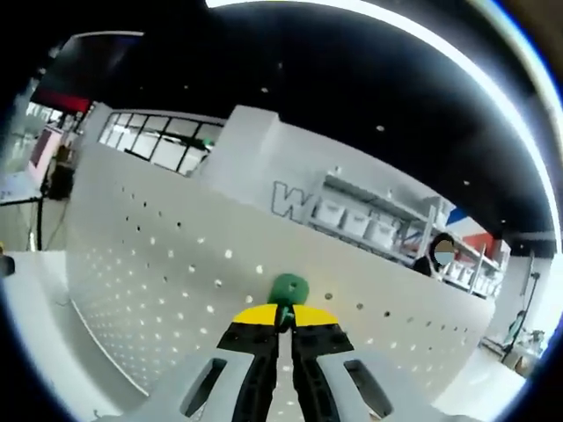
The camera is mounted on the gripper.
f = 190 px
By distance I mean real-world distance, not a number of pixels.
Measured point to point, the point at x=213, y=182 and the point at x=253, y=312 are 103.4 inches apart.
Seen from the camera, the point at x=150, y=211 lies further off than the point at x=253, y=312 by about 1.8 inches.
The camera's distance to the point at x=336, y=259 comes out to 4.7 inches.
